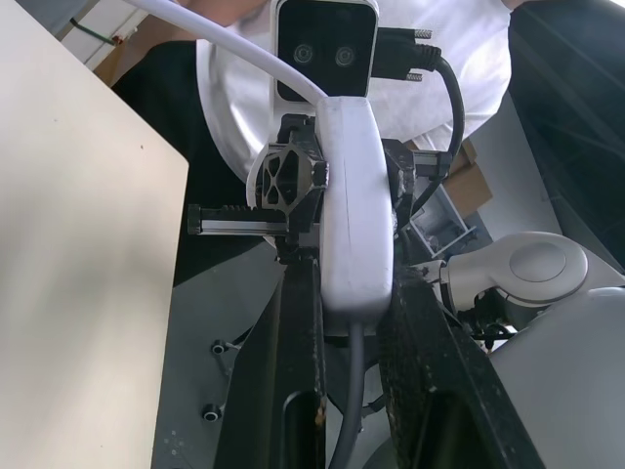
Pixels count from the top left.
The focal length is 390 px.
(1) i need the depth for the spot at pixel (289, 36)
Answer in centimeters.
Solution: 16.0 centimeters
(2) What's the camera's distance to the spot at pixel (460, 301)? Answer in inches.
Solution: 13.2 inches
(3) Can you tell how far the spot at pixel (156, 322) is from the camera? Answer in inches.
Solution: 13.0 inches
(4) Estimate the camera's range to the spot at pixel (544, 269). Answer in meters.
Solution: 0.298 meters
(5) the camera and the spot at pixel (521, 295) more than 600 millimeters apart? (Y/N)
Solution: N
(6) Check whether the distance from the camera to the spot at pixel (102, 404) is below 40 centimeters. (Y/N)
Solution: Y
